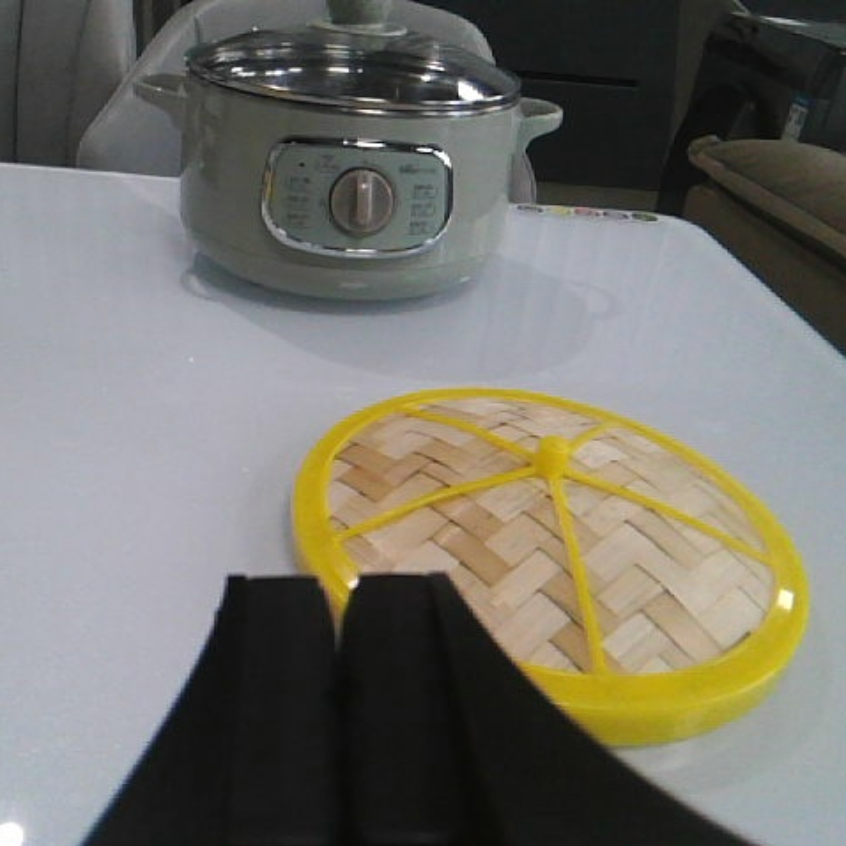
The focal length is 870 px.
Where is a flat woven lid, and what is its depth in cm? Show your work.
Pixel: (558, 540)
Edges: (318, 441), (789, 660)
Size in the image = √((789 − 318)² + (660 − 441)²) = 519 px
True size ≈ 21.7 cm
Distance from the camera = focal length × true size ÷ size in the image = 870 × 21.7 ÷ 519 = 36.4 cm
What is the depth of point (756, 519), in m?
0.399
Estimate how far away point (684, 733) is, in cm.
31.0
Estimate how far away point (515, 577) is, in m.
0.335
